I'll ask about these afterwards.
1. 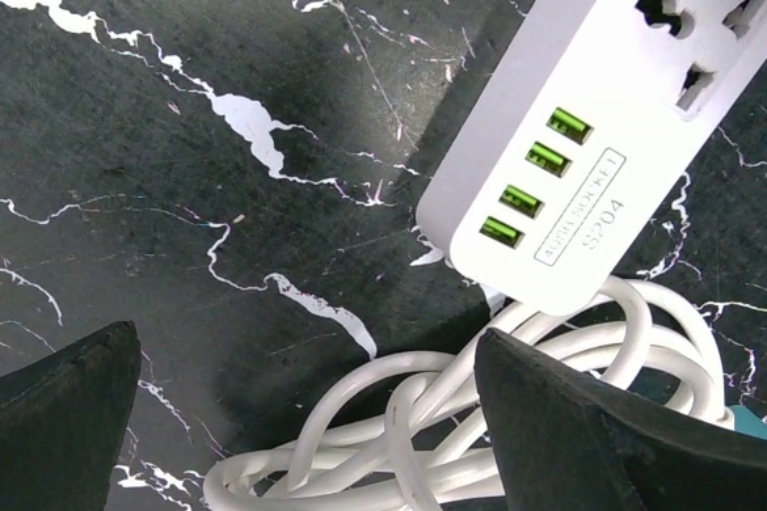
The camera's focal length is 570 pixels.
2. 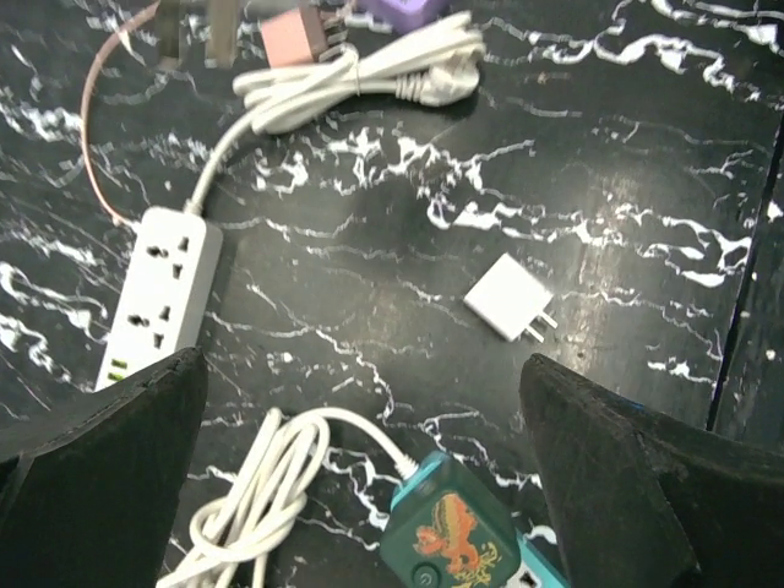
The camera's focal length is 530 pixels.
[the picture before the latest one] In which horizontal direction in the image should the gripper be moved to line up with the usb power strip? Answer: Right
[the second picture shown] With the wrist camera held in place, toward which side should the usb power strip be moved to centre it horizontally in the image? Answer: Right
